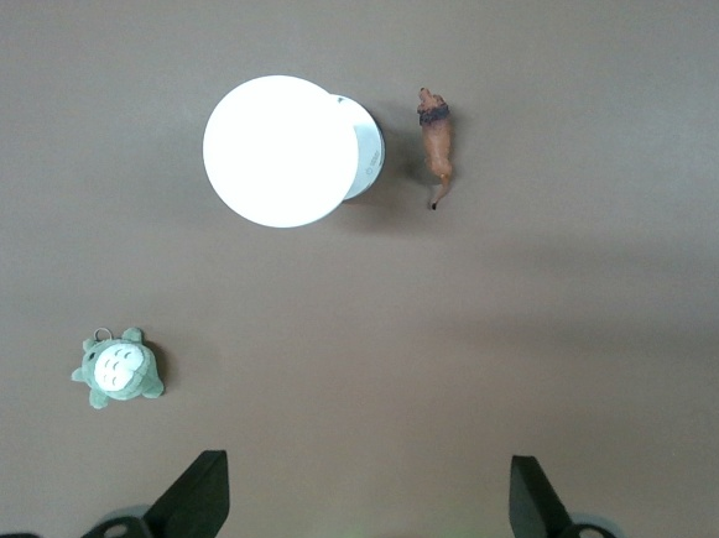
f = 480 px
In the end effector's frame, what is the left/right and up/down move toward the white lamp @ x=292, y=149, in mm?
71 mm to the left / 160 mm up

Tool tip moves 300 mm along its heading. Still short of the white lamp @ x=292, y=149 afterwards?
no

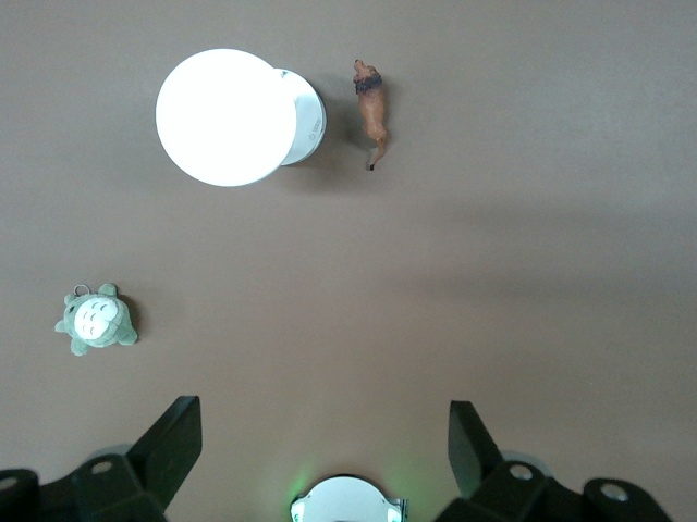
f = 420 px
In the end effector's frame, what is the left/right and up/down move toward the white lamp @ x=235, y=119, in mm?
87 mm to the left / 168 mm up

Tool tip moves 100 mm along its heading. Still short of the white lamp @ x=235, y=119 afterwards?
yes

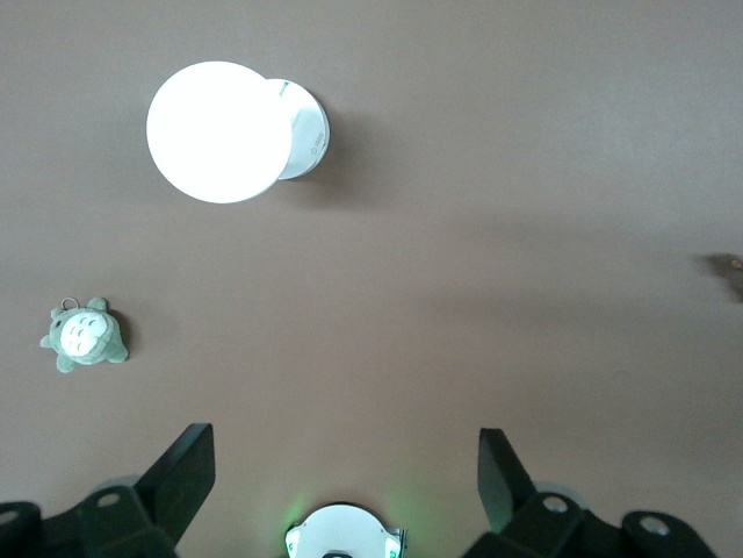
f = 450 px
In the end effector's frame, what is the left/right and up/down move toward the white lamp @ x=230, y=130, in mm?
108 mm to the left / 169 mm up

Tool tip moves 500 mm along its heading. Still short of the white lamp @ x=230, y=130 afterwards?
no

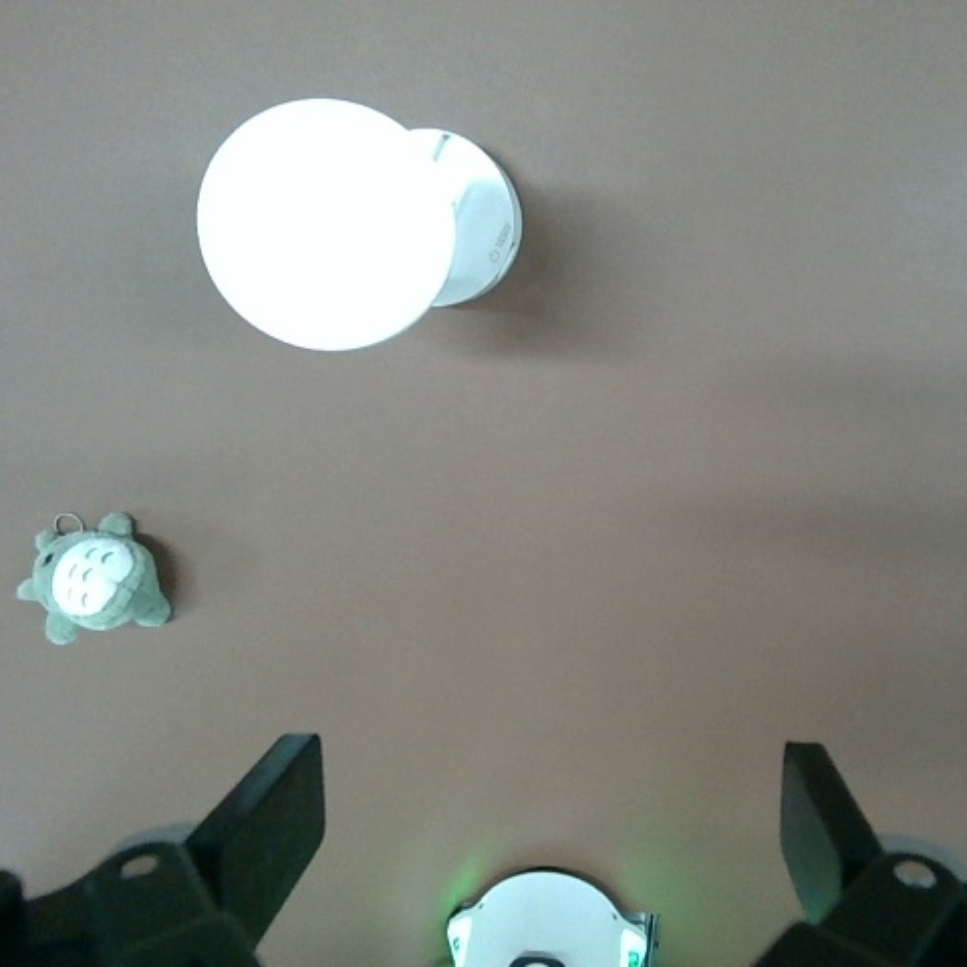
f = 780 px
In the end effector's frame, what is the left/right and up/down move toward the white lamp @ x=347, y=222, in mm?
108 mm to the left / 169 mm up

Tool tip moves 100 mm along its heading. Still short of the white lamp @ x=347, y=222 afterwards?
yes

